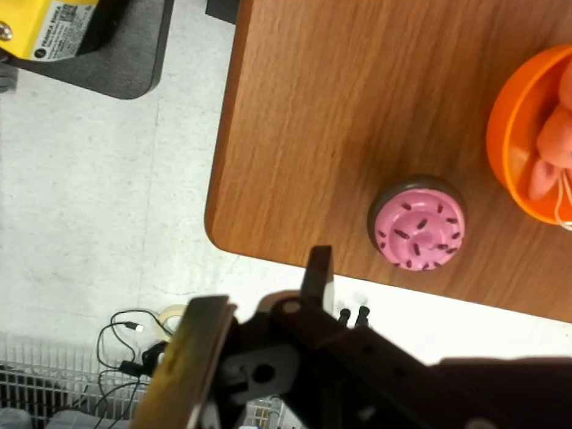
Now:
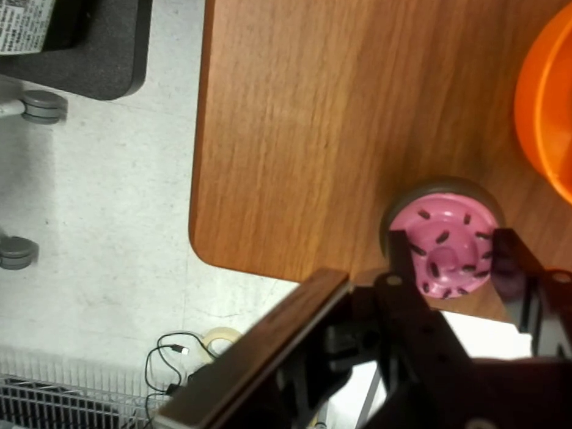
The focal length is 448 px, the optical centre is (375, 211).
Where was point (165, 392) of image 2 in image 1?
[117, 368]
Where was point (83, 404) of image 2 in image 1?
[31, 381]
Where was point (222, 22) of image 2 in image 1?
[252, 49]
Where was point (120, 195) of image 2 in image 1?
[74, 170]
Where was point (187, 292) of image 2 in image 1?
[144, 269]
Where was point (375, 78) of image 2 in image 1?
[377, 103]
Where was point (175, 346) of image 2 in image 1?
[129, 323]
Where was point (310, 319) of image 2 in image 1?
on the gripper
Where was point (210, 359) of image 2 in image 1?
[166, 336]
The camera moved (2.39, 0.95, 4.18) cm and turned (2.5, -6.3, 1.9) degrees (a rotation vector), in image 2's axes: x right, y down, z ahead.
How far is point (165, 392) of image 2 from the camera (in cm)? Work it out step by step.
Same point in image 1: (117, 368)
Lens distortion: small
With the camera's turn undone = (117, 368) rotated by (-2.5, 6.3, -1.9) degrees = (181, 389)
Shift in x = 181 - 165 = 16 px
Pixels from centre = 181 - 375 = -194 px
Depth = (focal length * move right - pixels from centre * move ahead) / shift = (448 * 2.39 - (-194) * 4.18) / 16 = (1070.72 - (-810.92)) / 16 = 1881.64 / 16 = 117.6 cm
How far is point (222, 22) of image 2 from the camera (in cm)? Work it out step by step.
Same point in image 1: (252, 49)
Lens distortion: small
With the camera's turn undone = (252, 49) rotated by (-2.5, 6.3, -1.9) degrees = (300, 78)
Shift in x = 300 - 222 = 78 px
Pixels from centre = 300 - 375 = -75 px
Depth = (focal length * move right - pixels from centre * move ahead) / shift = (448 * 2.39 - (-75) * 4.18) / 78 = (1070.72 - (-313.5)) / 78 = 1384.22 / 78 = 17.7 cm
